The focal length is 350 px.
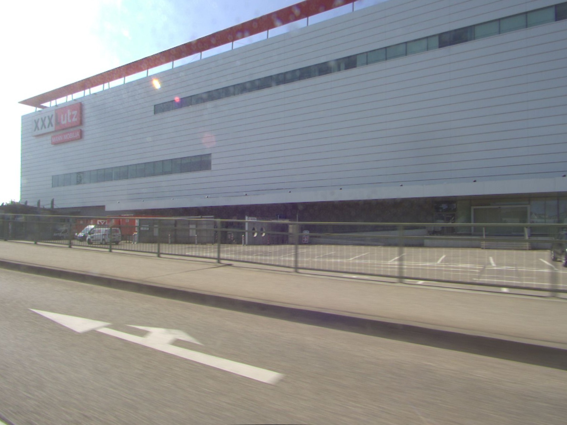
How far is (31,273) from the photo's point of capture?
29.3 ft

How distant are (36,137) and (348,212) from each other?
74.2 meters

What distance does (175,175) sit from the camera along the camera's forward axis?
5657 centimetres

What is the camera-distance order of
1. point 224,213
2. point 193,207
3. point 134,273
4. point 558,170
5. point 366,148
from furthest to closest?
point 224,213 → point 193,207 → point 366,148 → point 558,170 → point 134,273

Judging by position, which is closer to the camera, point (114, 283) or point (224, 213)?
point (114, 283)

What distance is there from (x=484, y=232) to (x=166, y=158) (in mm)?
46647

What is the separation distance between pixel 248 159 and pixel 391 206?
20.8 meters

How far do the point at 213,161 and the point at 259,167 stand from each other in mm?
8326

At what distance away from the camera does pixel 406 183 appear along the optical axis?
39.8 metres

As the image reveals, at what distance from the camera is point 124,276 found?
7610 millimetres

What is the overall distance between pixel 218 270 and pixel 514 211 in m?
35.7

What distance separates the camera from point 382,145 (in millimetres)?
41231

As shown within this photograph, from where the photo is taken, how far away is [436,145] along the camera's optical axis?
3856cm

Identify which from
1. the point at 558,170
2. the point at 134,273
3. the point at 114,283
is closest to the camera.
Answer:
the point at 114,283

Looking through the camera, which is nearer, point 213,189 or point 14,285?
point 14,285

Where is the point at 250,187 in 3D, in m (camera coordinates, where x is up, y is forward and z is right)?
(3.41, 49.60, -4.74)

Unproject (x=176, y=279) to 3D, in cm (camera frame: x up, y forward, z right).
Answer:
(-139, 742, -233)

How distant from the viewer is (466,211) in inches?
1474

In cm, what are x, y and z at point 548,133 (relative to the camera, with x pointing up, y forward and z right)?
(720, 3415, 2505)

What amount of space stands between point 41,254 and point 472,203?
125ft

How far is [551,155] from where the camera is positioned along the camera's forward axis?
33.9 m

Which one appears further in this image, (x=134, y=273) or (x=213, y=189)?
(x=213, y=189)

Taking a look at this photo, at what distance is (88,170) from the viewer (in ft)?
222
